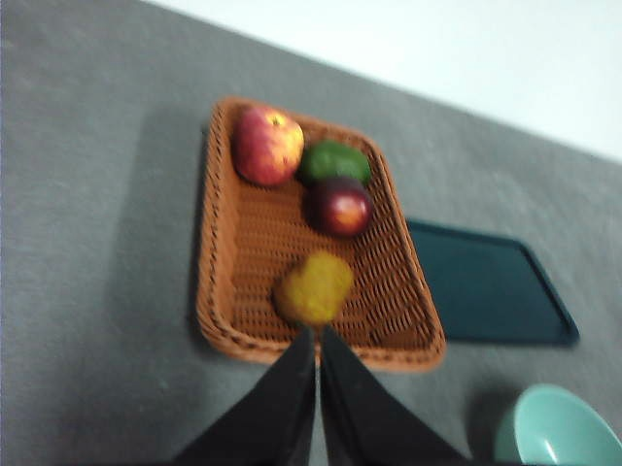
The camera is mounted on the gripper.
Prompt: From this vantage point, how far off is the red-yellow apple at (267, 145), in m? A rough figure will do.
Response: It's roughly 0.41 m from the lens.

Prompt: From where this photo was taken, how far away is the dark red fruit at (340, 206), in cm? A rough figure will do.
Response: Estimated at 42 cm.

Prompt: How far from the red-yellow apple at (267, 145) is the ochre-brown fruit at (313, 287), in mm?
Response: 152 mm or so.

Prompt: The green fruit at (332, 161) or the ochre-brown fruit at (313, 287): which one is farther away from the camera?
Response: The green fruit is the more distant one.

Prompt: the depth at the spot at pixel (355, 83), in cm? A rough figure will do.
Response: Somewhere near 74 cm.

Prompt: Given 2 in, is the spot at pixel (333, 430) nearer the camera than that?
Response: no

